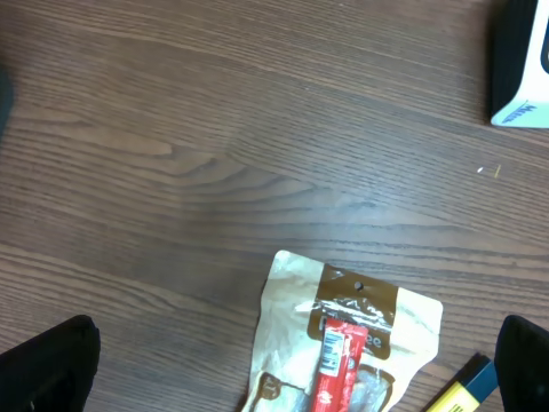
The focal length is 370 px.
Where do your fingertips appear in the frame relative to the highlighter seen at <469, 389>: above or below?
above

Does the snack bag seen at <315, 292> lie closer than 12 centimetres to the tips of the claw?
no

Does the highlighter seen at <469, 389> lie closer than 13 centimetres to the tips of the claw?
no

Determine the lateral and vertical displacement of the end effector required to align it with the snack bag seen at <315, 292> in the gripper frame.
right by 1.9 centimetres / down by 13.2 centimetres

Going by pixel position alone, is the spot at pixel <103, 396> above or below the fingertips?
below

